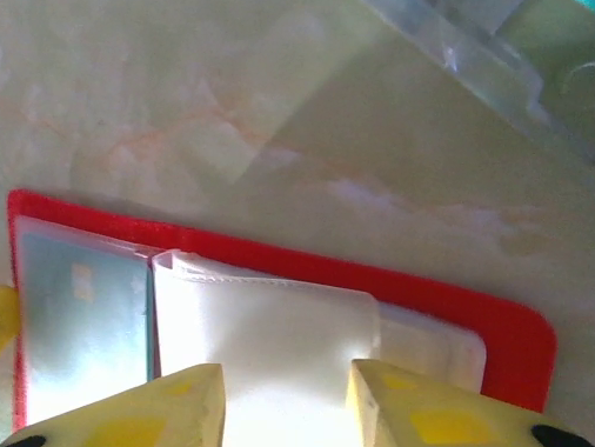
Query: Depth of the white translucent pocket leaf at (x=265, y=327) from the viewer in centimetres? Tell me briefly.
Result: It's about 10.5cm away.
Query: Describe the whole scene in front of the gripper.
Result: A red-edged, flat item with clear plastic pockets lies open on a pale, marbled surface. Yellow gripper fingers reach in from the bottom of the view, over the pockets. Part of a clear plastic object shows in the top right corner.
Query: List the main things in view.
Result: Red-edged holder with plastic pockets, clear plastic object, yellow gripper fingers, marbled surface
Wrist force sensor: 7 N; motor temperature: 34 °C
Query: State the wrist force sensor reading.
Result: 7 N
